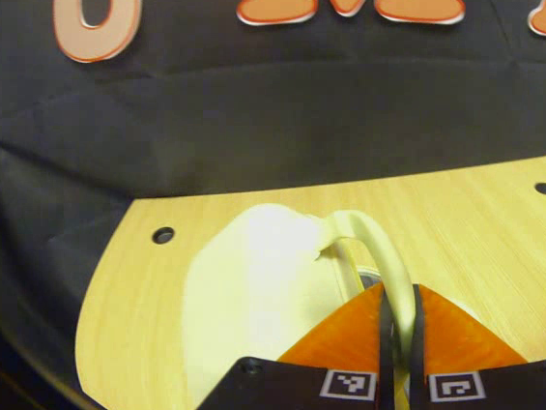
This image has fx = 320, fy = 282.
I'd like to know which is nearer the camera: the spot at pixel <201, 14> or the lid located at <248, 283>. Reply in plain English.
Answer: The lid located at <248, 283> is closer.
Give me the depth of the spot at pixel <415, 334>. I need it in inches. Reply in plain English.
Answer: 3.8 inches, roughly.
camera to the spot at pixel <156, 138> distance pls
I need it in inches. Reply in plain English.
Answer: The spot at pixel <156, 138> sits about 24.3 inches away.
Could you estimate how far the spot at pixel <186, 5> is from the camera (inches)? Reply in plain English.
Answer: 15.7 inches.
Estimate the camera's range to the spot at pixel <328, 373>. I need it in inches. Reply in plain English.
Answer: It's about 3.0 inches away.
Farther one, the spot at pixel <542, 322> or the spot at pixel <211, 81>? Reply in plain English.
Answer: The spot at pixel <211, 81> is further.
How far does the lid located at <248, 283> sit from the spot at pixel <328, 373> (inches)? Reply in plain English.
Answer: Just about 4.5 inches.
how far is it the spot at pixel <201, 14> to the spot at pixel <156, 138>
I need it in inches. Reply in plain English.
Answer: That's roughly 11.7 inches.
